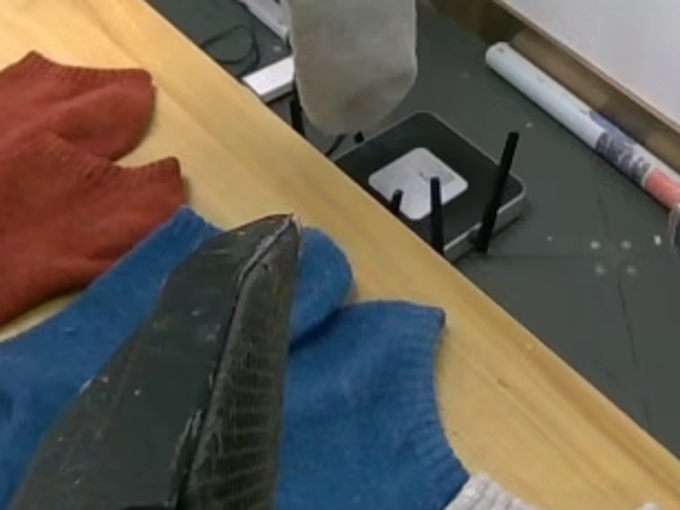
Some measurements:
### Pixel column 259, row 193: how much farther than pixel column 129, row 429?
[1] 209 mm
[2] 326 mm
[2] 326 mm

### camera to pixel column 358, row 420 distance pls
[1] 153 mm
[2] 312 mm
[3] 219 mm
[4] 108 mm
[2] 312 mm

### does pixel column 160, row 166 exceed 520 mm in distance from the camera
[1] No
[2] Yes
[1] No

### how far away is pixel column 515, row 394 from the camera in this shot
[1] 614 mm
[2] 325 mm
[2] 325 mm

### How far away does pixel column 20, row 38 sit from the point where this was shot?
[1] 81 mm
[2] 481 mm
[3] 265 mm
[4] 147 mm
[2] 481 mm

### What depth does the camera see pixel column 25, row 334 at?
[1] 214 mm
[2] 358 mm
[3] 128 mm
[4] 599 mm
[2] 358 mm

